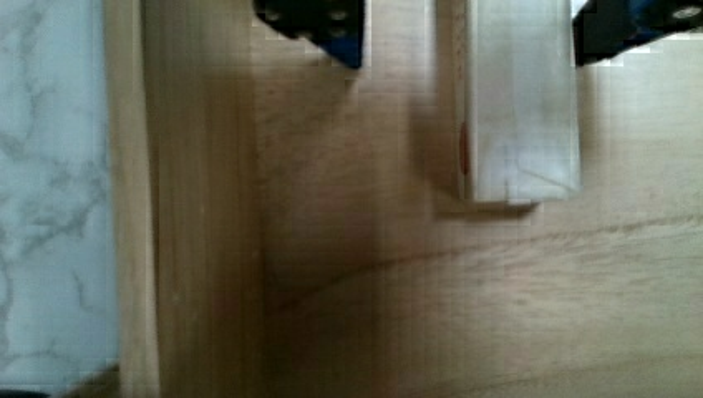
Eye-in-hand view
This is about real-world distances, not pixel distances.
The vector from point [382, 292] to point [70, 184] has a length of 15 centimetres.
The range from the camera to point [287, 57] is 19 centimetres.
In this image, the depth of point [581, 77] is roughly 18 centimetres.
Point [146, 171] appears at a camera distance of 10 centimetres.
